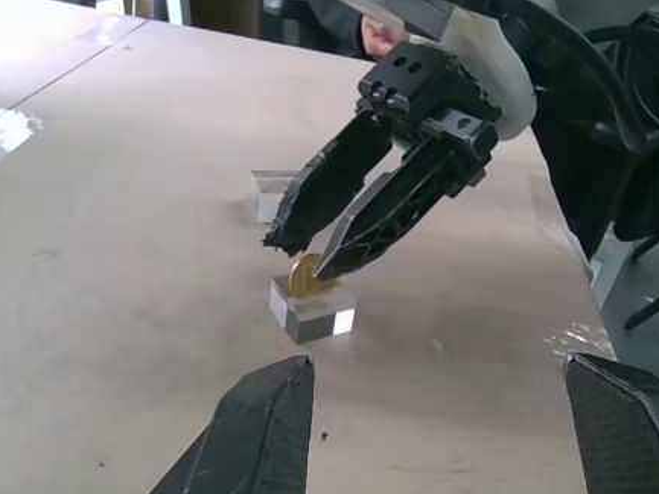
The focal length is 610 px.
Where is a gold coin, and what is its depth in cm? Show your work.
Position in the image: (302, 281)
Opposite edges: (297, 261), (319, 294)
Span in the image = √((319 − 297)² + (294 − 261)²) = 40 px
True span ≈ 1.7 cm
Distance from the camera = focal length × true span / span in the image = 610 × 1.7 / 40 = 25.9 cm
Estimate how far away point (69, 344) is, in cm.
23.2
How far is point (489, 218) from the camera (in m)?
0.378
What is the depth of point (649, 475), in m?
0.072
